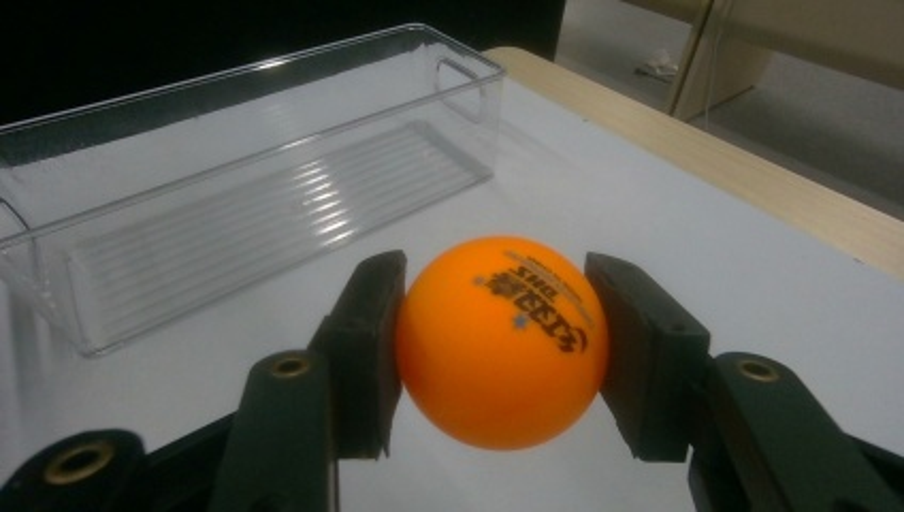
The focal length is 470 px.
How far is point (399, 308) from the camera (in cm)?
8.4
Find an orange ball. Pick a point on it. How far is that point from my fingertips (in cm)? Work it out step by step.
Where the fingertips would meet: at (487, 283), depth ≈ 11.2 cm
Orange ball: at (499, 331), depth ≈ 6.8 cm
Ahead = object depth - fingertip depth = 6.8 - 11.2 = -4.4 cm
Right of the fingertips ≈ -0.2 cm
Down from the fingertips ≈ 0.5 cm
Distance = sqrt(ahead^2 + right^2 + down^2) = sqrt((-4.4)^2 + (-0.2)^2 + 0.5^2) = 4.4 cm
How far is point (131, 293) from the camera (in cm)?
23.8
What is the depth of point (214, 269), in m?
0.248
